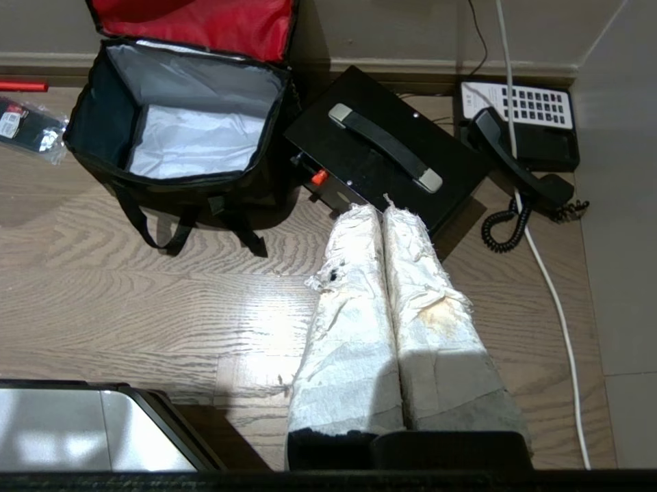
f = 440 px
Between point <262, 430> and point <17, 452>, the greater distance from the camera belongs to point <262, 430>.
In this image, the depth of point <136, 285> is roughly seven hundred thirty-two millimetres.
A string stretched from point <262, 430> to point <341, 50> would measure six hundred thirty-five millimetres.
Looking at point <655, 262> and point <341, 50>, the one further back is point <341, 50>.
The actual distance between point <527, 354> and point <303, 159> is close to four hundred sixty-four millimetres.
The distance between the lens and point <527, 354> is six hundred eighty-six millimetres.
The distance from the camera to point <303, 159> is six hundred sixty millimetres.
Measured in 3D, the distance from point <655, 262> to point <17, 452> is seven hundred fifty-seven millimetres.
